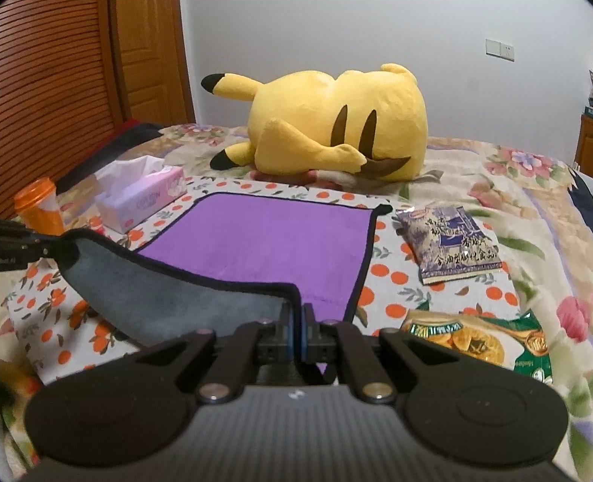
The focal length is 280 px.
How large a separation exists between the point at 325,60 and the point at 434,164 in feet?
3.678

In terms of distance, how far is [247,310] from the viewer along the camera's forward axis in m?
0.159

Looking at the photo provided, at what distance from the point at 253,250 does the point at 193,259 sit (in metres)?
0.076

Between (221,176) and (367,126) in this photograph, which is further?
(221,176)

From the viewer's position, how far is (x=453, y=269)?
0.276 m

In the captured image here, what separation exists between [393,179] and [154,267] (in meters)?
0.458

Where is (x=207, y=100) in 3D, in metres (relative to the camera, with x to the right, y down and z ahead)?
(-0.631, -0.998, 1.729)

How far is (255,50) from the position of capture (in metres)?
1.404

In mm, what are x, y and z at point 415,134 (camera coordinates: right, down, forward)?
(212, -191, 439)

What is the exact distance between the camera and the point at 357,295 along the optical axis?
264 millimetres

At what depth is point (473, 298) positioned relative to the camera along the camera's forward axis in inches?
9.79

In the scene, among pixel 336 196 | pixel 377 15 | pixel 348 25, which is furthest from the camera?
pixel 348 25

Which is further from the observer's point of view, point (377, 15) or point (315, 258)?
point (377, 15)

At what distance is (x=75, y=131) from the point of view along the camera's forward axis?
2.106ft

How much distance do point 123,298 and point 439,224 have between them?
13.49 inches

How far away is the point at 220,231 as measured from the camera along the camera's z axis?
1.228 ft

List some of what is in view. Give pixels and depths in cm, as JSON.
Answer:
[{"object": "purple snack bag", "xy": [450, 238], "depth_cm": 28.8}]

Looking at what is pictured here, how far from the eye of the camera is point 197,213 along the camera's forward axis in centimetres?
41.8
